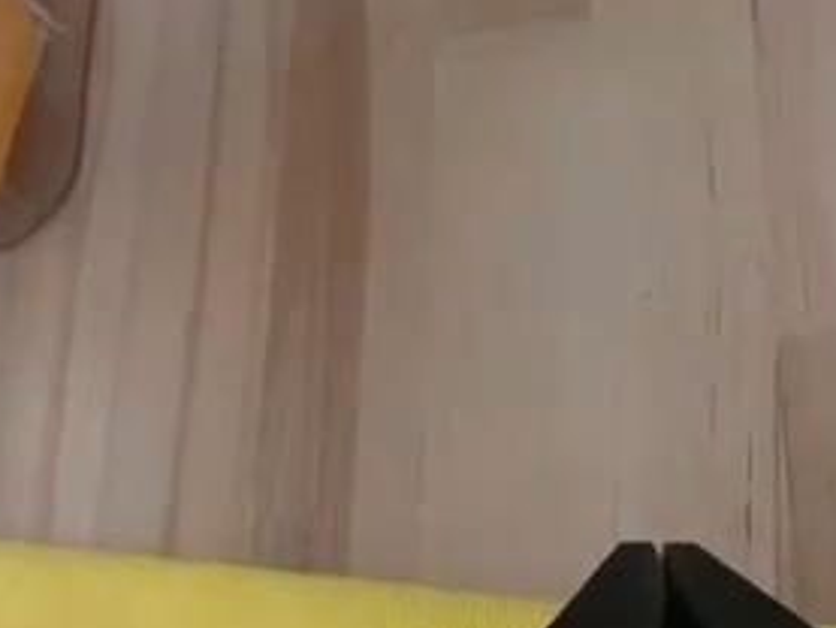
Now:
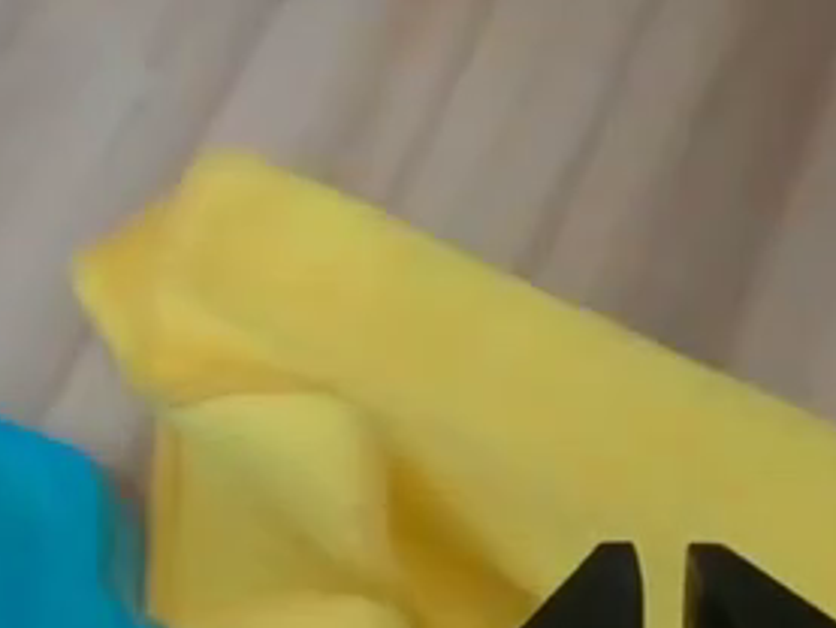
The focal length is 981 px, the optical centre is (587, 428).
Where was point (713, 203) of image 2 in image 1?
[297, 429]
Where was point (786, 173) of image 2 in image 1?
[348, 379]
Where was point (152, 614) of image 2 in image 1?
out of view
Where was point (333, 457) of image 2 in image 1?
out of view
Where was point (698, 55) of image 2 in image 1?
[250, 298]
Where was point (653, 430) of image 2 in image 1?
out of view
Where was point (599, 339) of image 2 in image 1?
[220, 605]
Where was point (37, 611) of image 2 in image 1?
out of view
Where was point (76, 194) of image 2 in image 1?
out of view
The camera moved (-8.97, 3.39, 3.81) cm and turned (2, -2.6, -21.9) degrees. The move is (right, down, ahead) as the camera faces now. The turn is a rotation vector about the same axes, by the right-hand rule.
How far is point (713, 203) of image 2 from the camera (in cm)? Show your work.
Same point in image 1: (297, 429)
Lens distortion: small
Corrected for the turn = (297, 429) rotated by (-2, 2.6, 21.9) degrees = (358, 364)
Disparity in x = 358 − 713 = -355 px
Pixels from centre = 358 − 587 = -229 px
Depth = (focal length × move right − pixels from centre × move ahead) / disparity = (981 × (-8.97) − (-229) × 3.81) / (-355) = (-8799.57 − (-872.49)) / (-355) = -7927.08 / (-355) = 22.3 cm
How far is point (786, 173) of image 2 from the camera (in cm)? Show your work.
Same point in image 1: (348, 379)
Lens distortion: small
Corrected for the turn = (348, 379) rotated by (-2, 2.6, 21.9) degrees = (423, 337)
Disparity in x = 423 − 786 = -363 px
Pixels from centre = 423 − 587 = -164 px
Depth = (focal length × move right − pixels from centre × move ahead) / disparity = (981 × (-8.97) − (-164) × 3.81) / (-363) = (-8799.57 − (-624.84)) / (-363) = -8174.73 / (-363) = 22.5 cm
